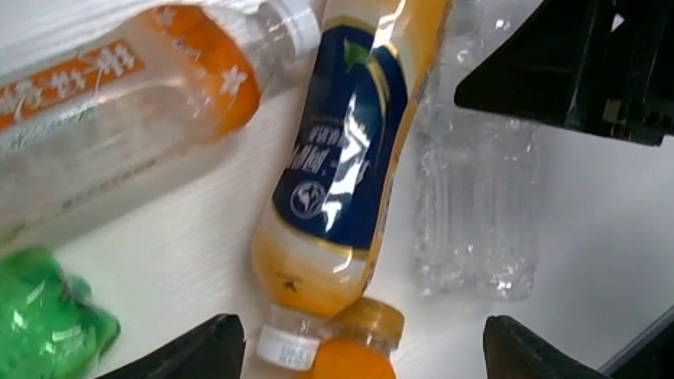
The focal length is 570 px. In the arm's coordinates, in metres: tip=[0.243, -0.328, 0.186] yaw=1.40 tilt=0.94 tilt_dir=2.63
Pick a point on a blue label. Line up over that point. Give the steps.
Blue label: pixel (331, 184)
Spot straight below the gripper: (239, 288)
Error right in the picture ≈ 0.033 m
Error up in the picture ≈ 0.051 m
Picture right, in the arm's axes = (cos(yaw), sin(yaw)) = (cos(1.40), sin(1.40)) = (0.170, 0.985)
Picture up, in the arm's axes = (-sin(yaw), cos(yaw)) = (-0.985, 0.170)
Move = error right × picture right + error up × picture up = 0.033 × (0.170, 0.985) + 0.051 × (-0.985, 0.170) = (-0.045, 0.041) m
Goal = tip + move = (0.243, -0.328) + (-0.045, 0.041) = (0.198, -0.287) m
Length of the move = √((-0.045)² + 0.041²) = 0.061 m
Lined up before the move (within 0.02 m)? 0.061 ≥ 0.02, so no
